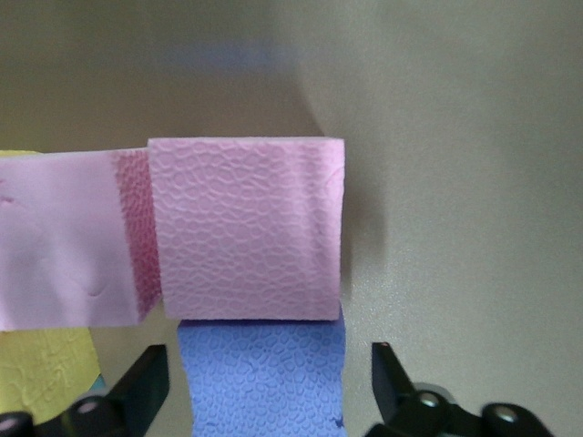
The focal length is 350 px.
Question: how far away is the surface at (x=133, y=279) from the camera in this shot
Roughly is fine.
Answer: 12 cm

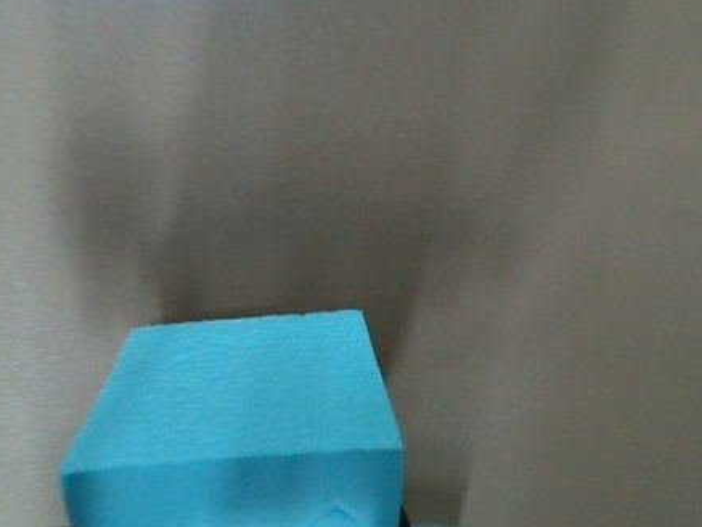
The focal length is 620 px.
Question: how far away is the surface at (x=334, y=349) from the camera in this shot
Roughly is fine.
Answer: 14 cm

